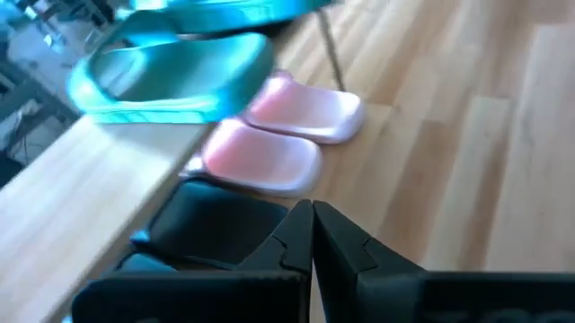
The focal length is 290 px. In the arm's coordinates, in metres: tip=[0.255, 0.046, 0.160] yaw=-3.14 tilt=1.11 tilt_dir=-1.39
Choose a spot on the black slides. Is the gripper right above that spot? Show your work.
Black slides: at (216, 228)
Spot straight below the gripper: below the picture
Gap right in the picture: about -0.155 m
Gap up in the picture: about 0.105 m
Picture right, in the arm's axes = (cos(yaw), sin(yaw)) = (cos(-3.14), sin(-3.14)) = (-1.000, -0.002)
Picture up, in the arm's axes = (-sin(yaw), cos(yaw)) = (0.002, -1.000)
Move = gap right * picture right + gap up * picture up = -0.155 * (-1.000, -0.002) + 0.105 * (0.002, -1.000) = (0.155, -0.105) m
New position = tip + move = (0.255, 0.046) + (0.155, -0.105) = (0.410, -0.059) m
Length of the move = sqrt(0.155^2 + (-0.105)^2) = 0.187 m
Lined up (within 0.02 m)? 0.187 >= 0.02, so no
